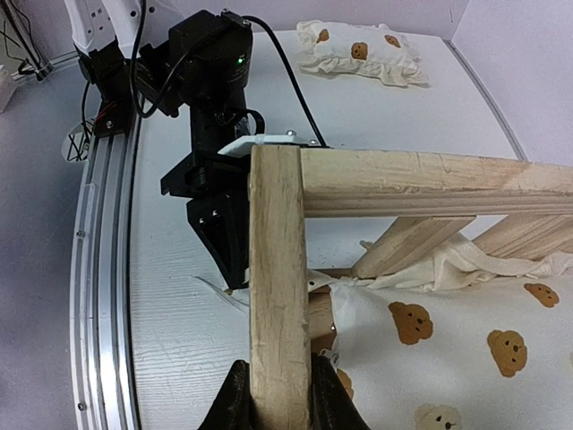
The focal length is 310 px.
closer to camera: the surface at 254,364 or the surface at 200,297? The surface at 254,364 is the nearer one.
depth of the surface at 196,402 That's 12.3in.
What depth does the camera see the surface at 256,240 at? Somewhere near 3.3in.
Does the surface at 102,62 appear closer to the camera than the surface at 199,158 in this picture? Yes or no? No
What is the distance between the camera and the surface at 220,309? Looks like 14.3in.
